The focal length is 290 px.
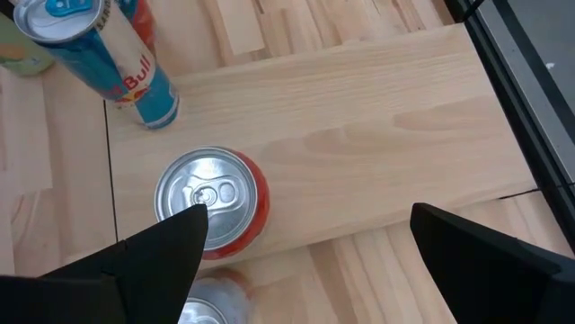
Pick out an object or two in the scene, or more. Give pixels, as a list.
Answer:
- red can (211,202)

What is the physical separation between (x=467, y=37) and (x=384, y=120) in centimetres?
14.9

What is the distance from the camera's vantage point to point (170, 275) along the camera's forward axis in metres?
0.08

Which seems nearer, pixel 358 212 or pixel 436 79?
pixel 358 212

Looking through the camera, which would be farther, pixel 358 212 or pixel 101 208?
pixel 101 208

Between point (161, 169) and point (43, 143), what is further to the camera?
point (43, 143)

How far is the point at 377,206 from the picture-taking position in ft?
0.92

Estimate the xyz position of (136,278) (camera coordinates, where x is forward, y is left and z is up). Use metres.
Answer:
(0.065, 0.033, -0.026)

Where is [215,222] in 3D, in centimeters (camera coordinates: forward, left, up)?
(15.2, 3.6, -3.1)

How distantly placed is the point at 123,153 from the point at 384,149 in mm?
260

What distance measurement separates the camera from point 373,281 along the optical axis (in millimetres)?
302

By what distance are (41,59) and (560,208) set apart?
0.61 meters

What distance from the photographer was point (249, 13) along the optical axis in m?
0.38

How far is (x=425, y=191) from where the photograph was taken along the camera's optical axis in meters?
0.28

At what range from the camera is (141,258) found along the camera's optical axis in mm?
67

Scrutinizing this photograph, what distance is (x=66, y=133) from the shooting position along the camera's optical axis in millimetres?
332

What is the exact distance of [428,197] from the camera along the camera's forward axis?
0.929ft

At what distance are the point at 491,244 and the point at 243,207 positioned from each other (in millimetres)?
111
